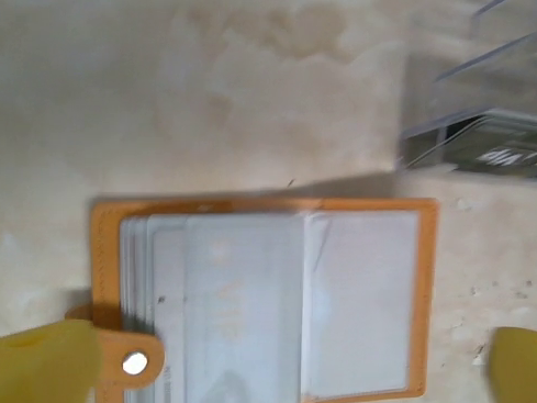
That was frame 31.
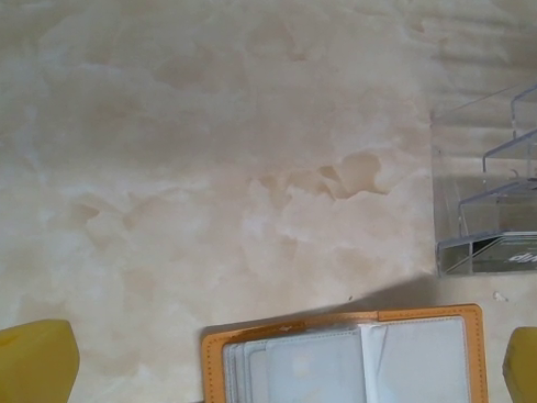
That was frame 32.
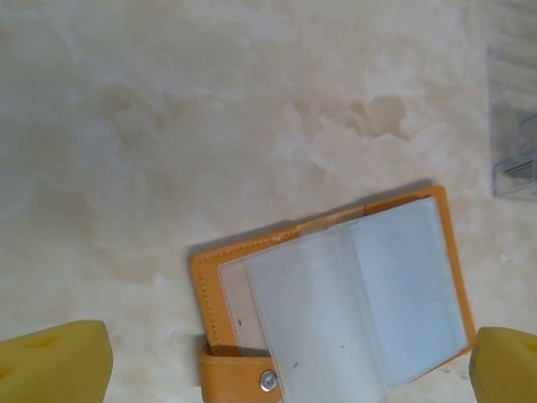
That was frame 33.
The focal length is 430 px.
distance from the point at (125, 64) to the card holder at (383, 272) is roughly 17.0 cm
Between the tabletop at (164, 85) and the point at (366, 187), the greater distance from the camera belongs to the point at (366, 187).
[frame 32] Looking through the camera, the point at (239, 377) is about 22.6 cm away.
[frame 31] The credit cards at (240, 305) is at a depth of 19.3 cm.
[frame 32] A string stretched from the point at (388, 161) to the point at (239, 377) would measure 15.0 cm.
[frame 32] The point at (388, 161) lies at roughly 26.2 cm from the camera.
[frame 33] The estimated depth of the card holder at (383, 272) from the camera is 23.6 cm.
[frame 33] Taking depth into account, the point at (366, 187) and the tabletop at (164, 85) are 12.4 cm apart.
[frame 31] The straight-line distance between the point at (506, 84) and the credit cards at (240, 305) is 19.7 cm.
